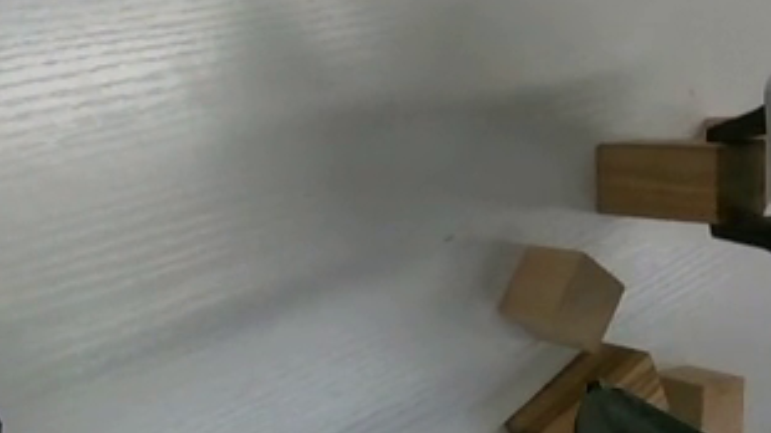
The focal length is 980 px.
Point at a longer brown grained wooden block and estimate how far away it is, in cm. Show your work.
Pixel: (677, 182)
Edges: (681, 143), (681, 220)
Apparent span = 220 - 143 = 77 px
Physical span ≈ 3.0 cm
Distance from the camera = focal length * physical span / apparent span = 980 * 3.0 / 77 = 38.2 cm
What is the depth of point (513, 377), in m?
0.394
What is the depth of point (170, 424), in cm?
31.6
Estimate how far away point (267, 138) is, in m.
0.323
